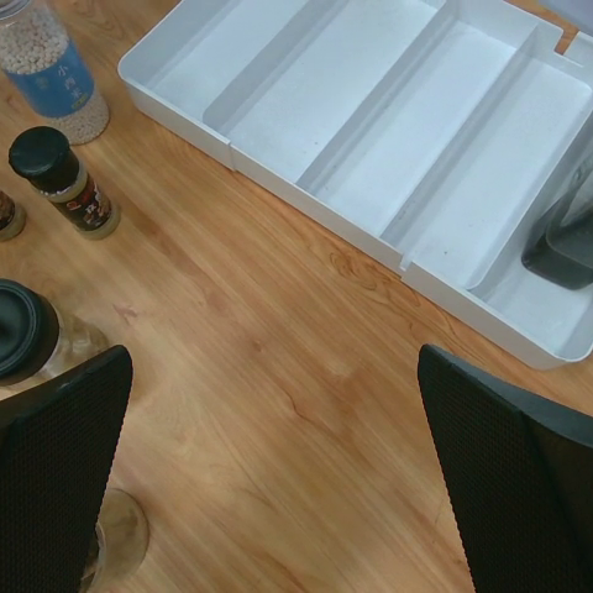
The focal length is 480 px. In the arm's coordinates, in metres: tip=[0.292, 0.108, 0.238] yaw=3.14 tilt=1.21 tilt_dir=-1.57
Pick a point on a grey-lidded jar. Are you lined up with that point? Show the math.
Grey-lidded jar: at (25, 33)
Where the gripper would land if lowered vertically: (282, 422)
Gap right in the picture ≈ -0.180 m
Gap up in the picture ≈ 0.256 m
Picture right, in the arm's axes = (cos(yaw), sin(yaw)) = (cos(3.14), sin(3.14)) = (-1.000, 0.002)
Picture up, in the arm's axes = (-sin(yaw), cos(yaw)) = (-0.002, -1.000)
Move = gap right · picture right + gap up · picture up = -0.180 · (-1.000, 0.002) + 0.256 · (-0.002, -1.000) = (0.179, -0.256) m
Target = tip + move = (0.292, 0.108) + (0.179, -0.256) = (0.471, -0.148) m
Length of the move = √(0.179² + (-0.256)²) = 0.312 m
Lined up (within 0.02 m)? 0.312 ≥ 0.02, so no
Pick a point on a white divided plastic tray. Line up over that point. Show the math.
White divided plastic tray: at (423, 126)
Where the gripper would land if lowered vertically: (282, 422)
Gap right in the picture ≈ 0.128 m
Gap up in the picture ≈ 0.257 m
Picture right, in the arm's axes = (cos(yaw), sin(yaw)) = (cos(3.14), sin(3.14)) = (-1.000, 0.002)
Picture up, in the arm's axes = (-sin(yaw), cos(yaw)) = (-0.002, -1.000)
Move = gap right · picture right + gap up · picture up = 0.128 · (-1.000, 0.002) + 0.257 · (-0.002, -1.000) = (-0.129, -0.257) m
Target = tip + move = (0.292, 0.108) + (-0.129, -0.257) = (0.163, -0.149) m
Length of the move = √((-0.129)² + (-0.257)²) = 0.288 m
Lined up already (within 0.02 m)? 0.288 ≥ 0.02, so no
